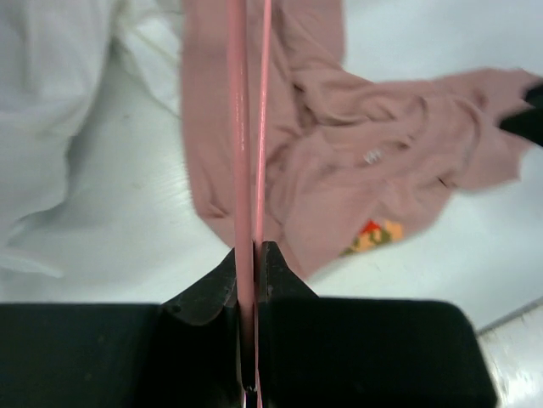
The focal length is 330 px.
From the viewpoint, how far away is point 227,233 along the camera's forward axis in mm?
377

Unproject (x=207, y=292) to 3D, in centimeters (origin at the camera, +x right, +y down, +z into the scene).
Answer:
(-1.6, 2.2, 8.7)

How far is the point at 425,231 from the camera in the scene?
41.3 cm

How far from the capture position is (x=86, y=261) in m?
0.383

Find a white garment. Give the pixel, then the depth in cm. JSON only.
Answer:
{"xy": [50, 102], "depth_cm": 28.1}

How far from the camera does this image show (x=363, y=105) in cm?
40.8

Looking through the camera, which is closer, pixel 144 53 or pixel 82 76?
pixel 82 76

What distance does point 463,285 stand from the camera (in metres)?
0.406

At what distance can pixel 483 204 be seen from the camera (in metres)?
0.422

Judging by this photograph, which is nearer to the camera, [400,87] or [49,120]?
[49,120]

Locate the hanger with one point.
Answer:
[240,144]

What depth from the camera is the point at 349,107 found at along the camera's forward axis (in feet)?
1.325

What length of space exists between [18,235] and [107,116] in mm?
174

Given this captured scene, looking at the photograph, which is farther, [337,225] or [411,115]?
[411,115]

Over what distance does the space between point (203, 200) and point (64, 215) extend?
0.546 feet

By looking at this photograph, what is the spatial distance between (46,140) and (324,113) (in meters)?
0.282

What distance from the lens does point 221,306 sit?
78 millimetres

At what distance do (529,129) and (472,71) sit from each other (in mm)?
194

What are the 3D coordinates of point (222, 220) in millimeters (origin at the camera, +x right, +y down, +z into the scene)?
(-51, 13, 375)
